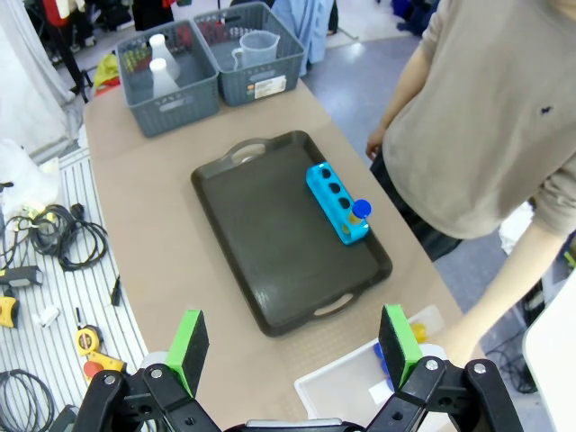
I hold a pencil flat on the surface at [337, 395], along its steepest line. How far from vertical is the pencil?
88°.
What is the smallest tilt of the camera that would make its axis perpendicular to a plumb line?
65°.
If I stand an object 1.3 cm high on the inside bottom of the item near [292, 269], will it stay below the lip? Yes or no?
Yes.
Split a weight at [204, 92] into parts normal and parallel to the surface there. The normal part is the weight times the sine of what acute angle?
6°.
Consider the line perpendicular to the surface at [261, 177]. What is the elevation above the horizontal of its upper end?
90°.
